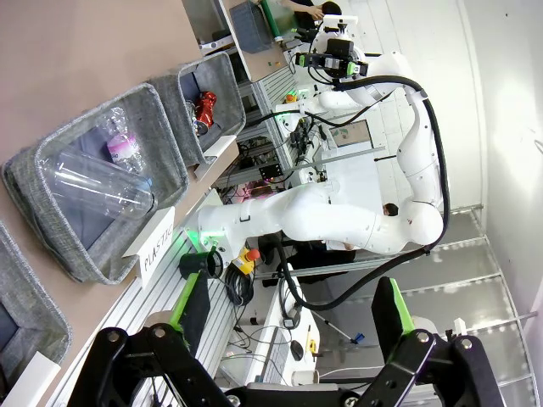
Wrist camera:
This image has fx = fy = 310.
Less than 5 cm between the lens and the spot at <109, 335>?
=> No
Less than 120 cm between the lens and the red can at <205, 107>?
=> Yes
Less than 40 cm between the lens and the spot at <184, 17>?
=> No
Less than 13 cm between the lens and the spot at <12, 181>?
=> No
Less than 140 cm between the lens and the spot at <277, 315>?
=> Yes
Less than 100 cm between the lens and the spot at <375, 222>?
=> Yes
